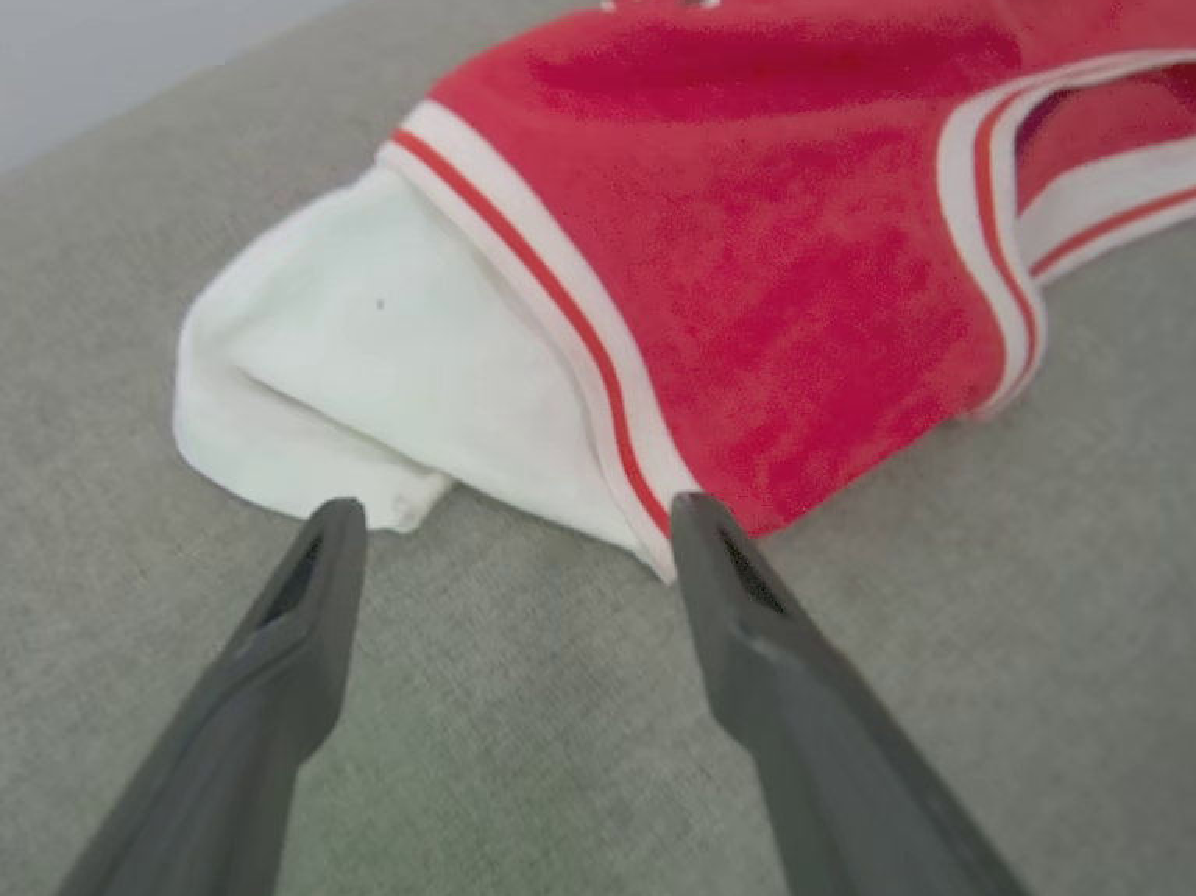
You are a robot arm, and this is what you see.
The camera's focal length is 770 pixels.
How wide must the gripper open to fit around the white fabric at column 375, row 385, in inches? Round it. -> About 3 inches
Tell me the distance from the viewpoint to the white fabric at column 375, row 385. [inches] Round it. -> About 7 inches
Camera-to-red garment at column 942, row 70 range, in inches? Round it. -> About 8 inches
